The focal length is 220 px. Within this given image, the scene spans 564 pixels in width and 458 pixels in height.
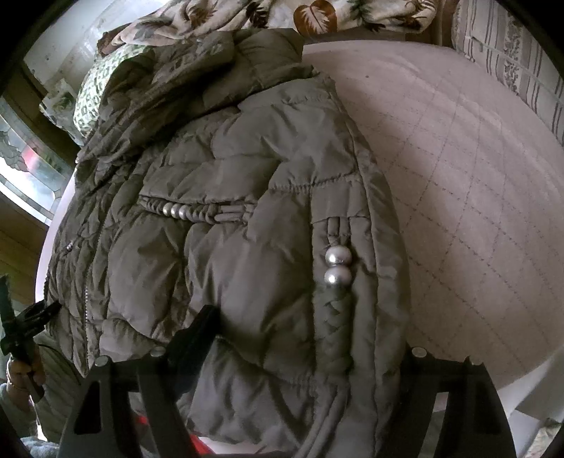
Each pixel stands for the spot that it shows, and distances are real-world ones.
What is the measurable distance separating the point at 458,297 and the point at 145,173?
0.307 m

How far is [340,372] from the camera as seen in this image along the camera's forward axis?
0.253ft

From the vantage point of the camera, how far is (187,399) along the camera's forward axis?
0.093m

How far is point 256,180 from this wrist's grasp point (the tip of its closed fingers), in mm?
81

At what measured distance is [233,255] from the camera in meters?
0.111

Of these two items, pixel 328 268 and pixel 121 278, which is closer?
pixel 328 268

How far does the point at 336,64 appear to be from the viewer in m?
0.259

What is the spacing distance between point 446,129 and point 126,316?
12.91 inches

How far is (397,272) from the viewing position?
0.284ft

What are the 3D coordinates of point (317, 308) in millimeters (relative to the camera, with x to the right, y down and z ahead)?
(14, 27, 93)

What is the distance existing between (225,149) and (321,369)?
16.5 centimetres

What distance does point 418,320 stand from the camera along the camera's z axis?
105 mm

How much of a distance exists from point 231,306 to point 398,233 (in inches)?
3.50

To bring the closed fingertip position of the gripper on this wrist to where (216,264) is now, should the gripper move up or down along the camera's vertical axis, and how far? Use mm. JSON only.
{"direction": "up", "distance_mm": 27}

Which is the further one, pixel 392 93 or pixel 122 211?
pixel 392 93

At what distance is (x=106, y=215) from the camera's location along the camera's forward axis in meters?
0.182

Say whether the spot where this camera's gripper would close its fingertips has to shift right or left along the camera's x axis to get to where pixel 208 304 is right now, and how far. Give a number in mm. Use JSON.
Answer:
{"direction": "left", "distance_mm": 40}

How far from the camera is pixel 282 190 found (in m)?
0.122

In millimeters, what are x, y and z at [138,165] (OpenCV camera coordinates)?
(-190, -106, 219)

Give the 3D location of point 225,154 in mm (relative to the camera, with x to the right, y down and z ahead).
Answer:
(-47, -72, 155)

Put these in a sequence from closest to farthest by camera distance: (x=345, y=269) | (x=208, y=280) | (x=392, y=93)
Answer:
(x=345, y=269), (x=208, y=280), (x=392, y=93)

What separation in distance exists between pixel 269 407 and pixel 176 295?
0.087m

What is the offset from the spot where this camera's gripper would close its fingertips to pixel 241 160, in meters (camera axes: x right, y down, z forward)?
(-0.033, -0.098, 0.014)

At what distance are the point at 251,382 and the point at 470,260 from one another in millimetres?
151

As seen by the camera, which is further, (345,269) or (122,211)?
(122,211)

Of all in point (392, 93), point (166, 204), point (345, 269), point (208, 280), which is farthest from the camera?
point (392, 93)

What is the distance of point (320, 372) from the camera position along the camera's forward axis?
0.080 m
